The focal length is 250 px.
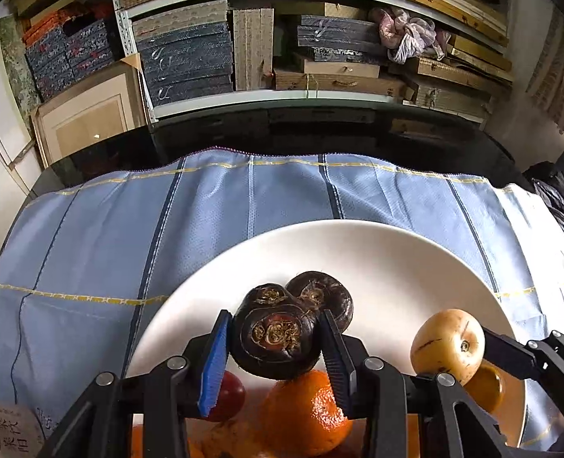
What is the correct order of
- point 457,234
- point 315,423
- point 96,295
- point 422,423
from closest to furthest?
point 422,423 → point 315,423 → point 96,295 → point 457,234

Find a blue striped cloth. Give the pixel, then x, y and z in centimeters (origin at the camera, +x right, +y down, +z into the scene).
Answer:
(112, 236), at (-16.9, 0.4, 20.8)

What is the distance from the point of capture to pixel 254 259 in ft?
0.489

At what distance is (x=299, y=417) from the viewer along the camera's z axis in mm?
83

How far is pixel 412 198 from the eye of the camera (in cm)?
23.5

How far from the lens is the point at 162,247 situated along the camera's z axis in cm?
19.8

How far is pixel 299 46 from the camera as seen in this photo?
0.833 m

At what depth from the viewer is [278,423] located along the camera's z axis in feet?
0.281

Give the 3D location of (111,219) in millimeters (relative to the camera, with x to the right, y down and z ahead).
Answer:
(-182, -15, 222)

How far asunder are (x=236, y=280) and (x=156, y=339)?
0.194ft

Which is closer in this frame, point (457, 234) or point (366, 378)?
point (366, 378)

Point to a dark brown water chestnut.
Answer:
[272,335]

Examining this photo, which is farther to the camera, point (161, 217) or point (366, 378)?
point (161, 217)

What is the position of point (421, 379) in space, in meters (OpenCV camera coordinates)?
(0.050, 0.051, 0.065)

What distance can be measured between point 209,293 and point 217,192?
126mm

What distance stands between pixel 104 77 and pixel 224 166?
3.202 feet

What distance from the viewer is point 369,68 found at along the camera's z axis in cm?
90.3

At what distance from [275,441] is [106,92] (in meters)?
1.182

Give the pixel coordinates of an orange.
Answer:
(303, 411)

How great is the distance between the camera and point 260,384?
12.2 centimetres

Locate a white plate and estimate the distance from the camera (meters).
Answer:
(376, 253), 0.159 meters
